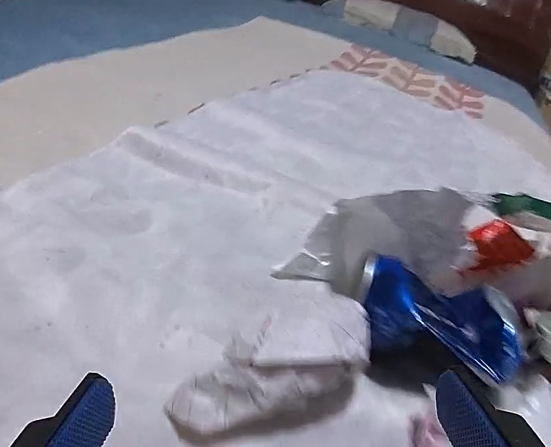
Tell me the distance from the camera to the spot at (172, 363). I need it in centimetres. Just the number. 17.8
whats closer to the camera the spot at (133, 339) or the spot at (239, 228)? spot at (133, 339)
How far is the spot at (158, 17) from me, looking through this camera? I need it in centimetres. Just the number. 89.4
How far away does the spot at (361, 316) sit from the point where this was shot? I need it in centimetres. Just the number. 17.0
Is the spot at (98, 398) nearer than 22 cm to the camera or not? yes
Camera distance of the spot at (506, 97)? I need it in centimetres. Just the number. 107.4
